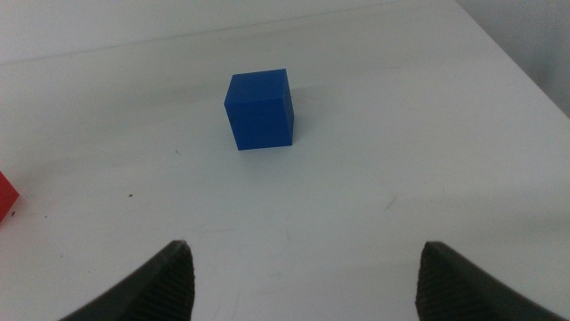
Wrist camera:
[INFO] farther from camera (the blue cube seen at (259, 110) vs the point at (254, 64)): the point at (254, 64)
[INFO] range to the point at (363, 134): 35.6 centimetres
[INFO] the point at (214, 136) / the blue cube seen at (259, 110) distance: 7.5 centimetres
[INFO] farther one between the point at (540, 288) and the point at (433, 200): the point at (433, 200)
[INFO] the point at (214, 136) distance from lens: 39.3 centimetres
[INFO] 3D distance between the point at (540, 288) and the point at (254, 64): 38.6 centimetres
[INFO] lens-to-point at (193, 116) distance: 43.1 centimetres
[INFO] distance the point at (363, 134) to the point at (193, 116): 18.4 centimetres
